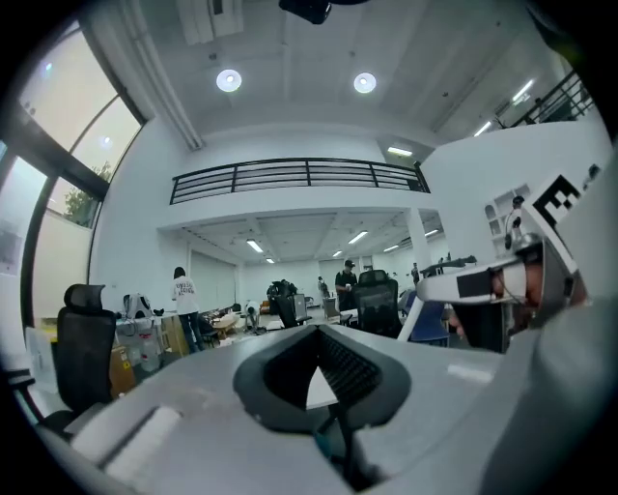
Input: Any idea how far the spot at pixel (351, 117) is from the spot at pixel (300, 114), in meters? No need to be exact. Tell me briefly.
Output: approx 1.3 metres
Input: Any idea how far the spot at pixel (437, 178) is from the spot at pixel (320, 180), in meters? No need to be exact. Tell me briefly.
Output: approx 2.9 metres
Input: Any idea how far the spot at pixel (350, 157) is from the spot at pixel (407, 215), in meters? No need to be exact. Tell me briefly.
Output: approx 1.9 metres
Input: How far is the spot at pixel (257, 182) from where the picture was taken, in meters? No need to be exact. Tell me briefly.
Output: Maybe 2.6 metres.
Input: What's the z-distance of the spot at pixel (437, 178) from the camera, in meters? No need to be exact. Tell me briefly.
Output: Maybe 2.7 metres.
Input: i need the depth for the spot at pixel (351, 117)
Measure in meters. No need to be exact. Tell me briefly.
Output: Close to 2.8 metres.
